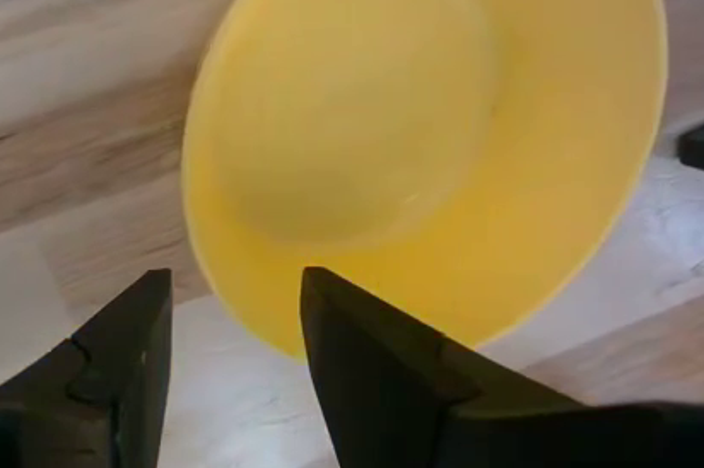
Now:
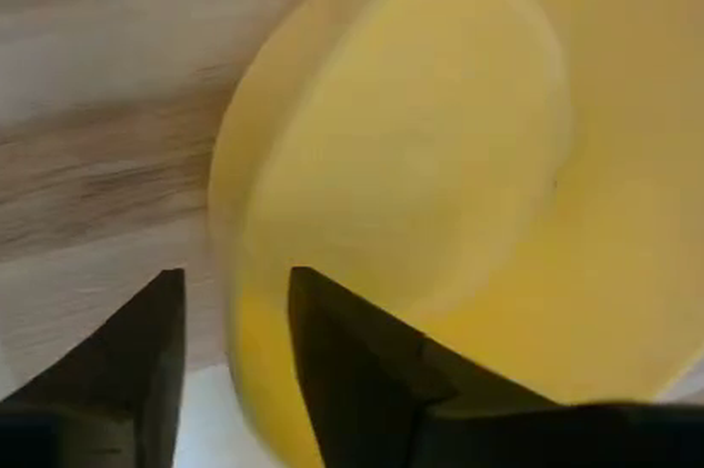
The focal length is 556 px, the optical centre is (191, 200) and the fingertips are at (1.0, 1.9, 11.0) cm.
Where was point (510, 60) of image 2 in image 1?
[419, 15]
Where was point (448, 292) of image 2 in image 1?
[403, 222]
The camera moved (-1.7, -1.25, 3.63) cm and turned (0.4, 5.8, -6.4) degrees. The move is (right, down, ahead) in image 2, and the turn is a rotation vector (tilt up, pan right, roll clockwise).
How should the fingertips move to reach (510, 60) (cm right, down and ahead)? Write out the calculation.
Same point in image 1: (419, 15)
Lens distortion: small
With the camera's turn undone = (419, 15) rotated by (-0.4, -5.8, 6.4) degrees = (373, 48)
Shift in x = 373 - 510 = -137 px
Pixels from centre = 373 - 191 = 182 px
Depth = (focal length * move right - pixels from centre * move ahead) / shift = (556 * (-1.7) - 182 * 3.63) / (-137) = (-945.2 - 660.66) / (-137) = -1605.86 / (-137) = 11.7 cm
Right of the camera = (x - centre x) * depth / focal length = (510 - 191) * 11.7 / 556 = 6.7 cm
Down from the camera = (y - centre y) * depth / focal length = (60 - 200) * 11.7 / 556 = -2.9 cm
From the fingertips = (right, down, depth) - fingertips = (6.7, -2.9, 11.7) - (1.0, 1.9, 11.0) = (5.7, -4.8, 0.7) cm
If I closed now, would that point be between the fingertips? no
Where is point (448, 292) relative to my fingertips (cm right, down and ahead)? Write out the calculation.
Same point in image 1: (403, 222)
Lens distortion: small
With the camera's turn undone = (403, 222) rotated by (-0.4, -5.8, 6.4) degrees = (337, 245)
Shift in x = 337 - 448 = -111 px
Pixels from centre = 337 - 191 = 146 px
Depth = (focal length * move right - pixels from centre * move ahead) / shift = (556 * (-1.7) - 146 * 3.63) / (-111) = (-945.2 - 529.98) / (-111) = -1475.18 / (-111) = 13.3 cm
Right of the camera = (x - centre x) * depth / focal length = (448 - 191) * 13.3 / 556 = 6.1 cm
Down from the camera = (y - centre y) * depth / focal length = (292 - 200) * 13.3 / 556 = 2.2 cm
From the fingertips = (right, down, depth) - fingertips = (6.1, 2.2, 13.3) - (1.0, 1.9, 11.0) = (5.1, 0.3, 2.3) cm
If I closed now, would that point be between the fingertips? no
